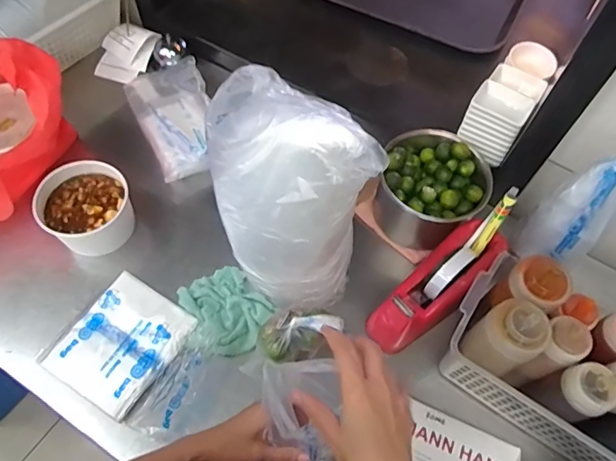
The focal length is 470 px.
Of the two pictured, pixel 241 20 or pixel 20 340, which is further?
pixel 241 20

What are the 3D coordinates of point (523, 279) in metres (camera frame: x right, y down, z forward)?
(0.244, 0.056, 0.539)

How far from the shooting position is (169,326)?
621 mm

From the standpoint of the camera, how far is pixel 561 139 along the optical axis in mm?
618

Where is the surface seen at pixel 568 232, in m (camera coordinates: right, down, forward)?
(0.319, 0.003, 0.585)

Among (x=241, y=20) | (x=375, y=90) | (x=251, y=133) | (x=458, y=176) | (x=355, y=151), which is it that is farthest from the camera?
(x=241, y=20)

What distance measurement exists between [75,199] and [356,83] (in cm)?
47.9

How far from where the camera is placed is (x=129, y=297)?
647 millimetres

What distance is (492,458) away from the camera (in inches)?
21.60

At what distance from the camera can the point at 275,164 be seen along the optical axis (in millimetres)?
455

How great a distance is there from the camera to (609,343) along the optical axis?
541 millimetres

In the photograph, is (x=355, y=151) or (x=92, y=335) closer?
(x=355, y=151)

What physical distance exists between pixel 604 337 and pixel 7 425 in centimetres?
150.7

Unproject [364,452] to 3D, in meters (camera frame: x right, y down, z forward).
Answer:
(0.043, 0.172, 0.365)

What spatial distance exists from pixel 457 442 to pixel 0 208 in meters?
0.639

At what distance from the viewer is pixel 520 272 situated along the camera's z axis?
1.763 ft

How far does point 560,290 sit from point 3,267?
0.736 m

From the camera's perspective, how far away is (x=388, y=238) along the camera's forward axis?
2.393 feet

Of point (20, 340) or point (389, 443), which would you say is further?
point (20, 340)

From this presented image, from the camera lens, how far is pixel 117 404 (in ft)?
1.914

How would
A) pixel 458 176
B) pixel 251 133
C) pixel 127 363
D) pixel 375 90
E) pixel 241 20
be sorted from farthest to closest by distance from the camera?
pixel 241 20, pixel 375 90, pixel 458 176, pixel 127 363, pixel 251 133

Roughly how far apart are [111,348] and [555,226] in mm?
587

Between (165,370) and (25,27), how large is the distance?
60.9 cm
